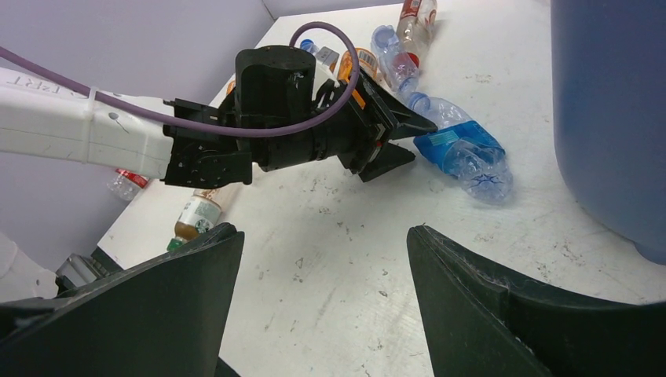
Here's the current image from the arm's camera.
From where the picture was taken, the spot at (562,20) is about 207mm away.
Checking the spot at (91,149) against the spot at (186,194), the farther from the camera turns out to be the spot at (186,194).
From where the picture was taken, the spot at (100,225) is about 717mm away.
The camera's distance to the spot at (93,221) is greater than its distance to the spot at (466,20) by 134mm.
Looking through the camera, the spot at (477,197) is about 386mm away.
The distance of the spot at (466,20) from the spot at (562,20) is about 414mm.
